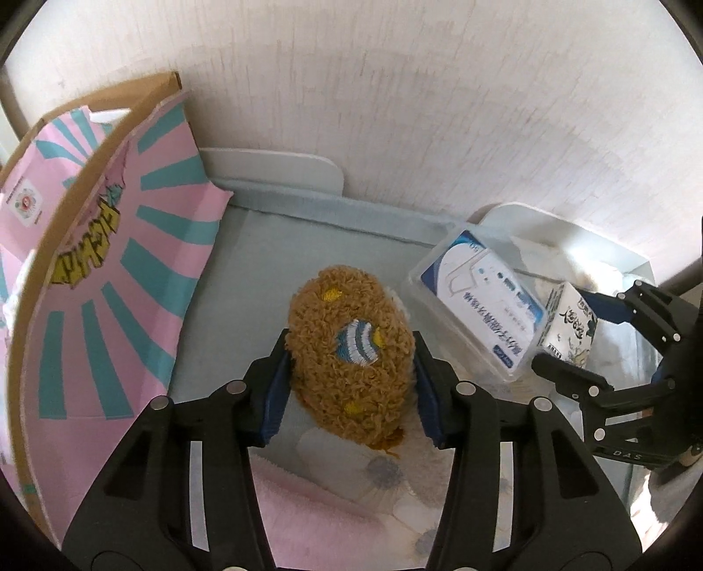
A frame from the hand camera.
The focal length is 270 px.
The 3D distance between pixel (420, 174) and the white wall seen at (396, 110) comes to 1.9 inches.
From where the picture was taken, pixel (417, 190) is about 6.8 inches away.
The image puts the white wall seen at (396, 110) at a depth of 4.8 inches.
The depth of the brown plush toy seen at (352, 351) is 3.7 inches.
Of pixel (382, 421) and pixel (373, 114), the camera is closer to pixel (382, 421).
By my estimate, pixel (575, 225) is 6.4 inches from the camera.
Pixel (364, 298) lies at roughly 4.0 inches from the camera.
